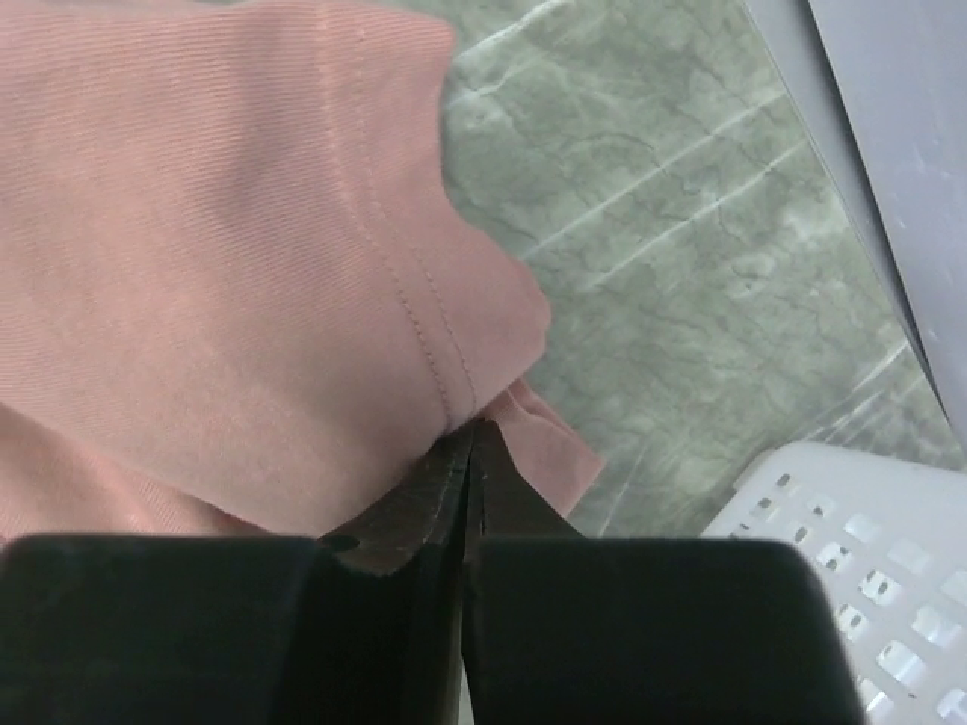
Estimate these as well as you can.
1. If the image were flipped top to bottom before planning, on which side, left or right, would the white perforated plastic basket at (878, 521) appear?
right
2. Which side edge of the image, left or right, would the pink fabric at (253, 305) reach if pushed sideways along the longest route out?
right
